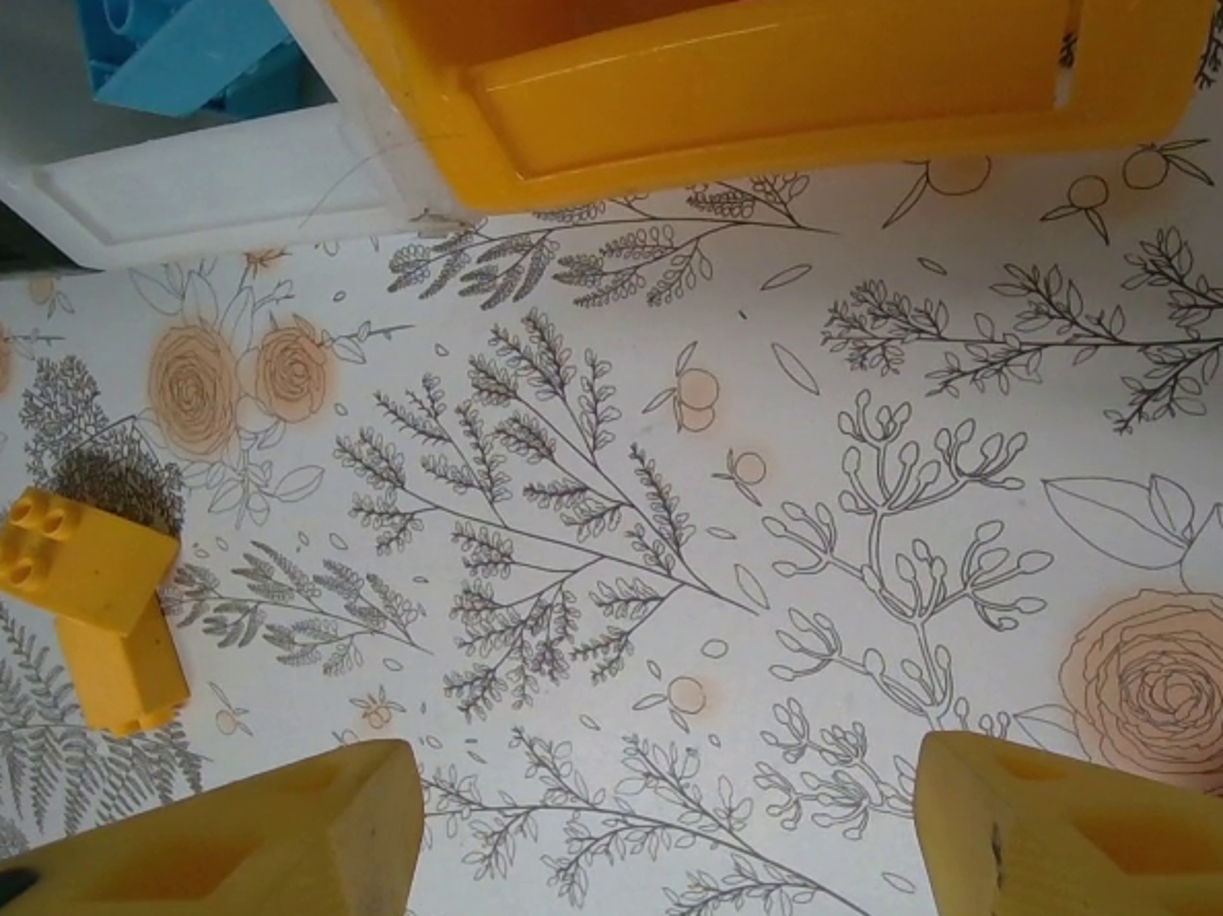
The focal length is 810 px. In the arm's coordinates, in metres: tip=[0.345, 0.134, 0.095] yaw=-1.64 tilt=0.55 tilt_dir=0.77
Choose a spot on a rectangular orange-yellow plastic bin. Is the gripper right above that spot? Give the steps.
Rectangular orange-yellow plastic bin: pixel (550, 87)
Where the gripper would land: (829, 605)
Error right in the picture ≈ -0.034 m
Error up in the picture ≈ 0.094 m
Picture right, in the arm's axes = (cos(yaw), sin(yaw)) = (cos(-1.64), sin(-1.64)) = (-0.069, -0.998)
Picture up, in the arm's axes = (-sin(yaw), cos(yaw)) = (0.998, -0.069)
Move = error right · picture right + error up · picture up = -0.034 · (-0.069, -0.998) + 0.094 · (0.998, -0.069) = (0.096, 0.027) m
New position = tip + move = (0.345, 0.134) + (0.096, 0.027) = (0.441, 0.161) m
Length of the move = √(0.096² + 0.027²) = 0.100 m
Lined up (within 0.02 m)? 0.100 ≥ 0.02, so no
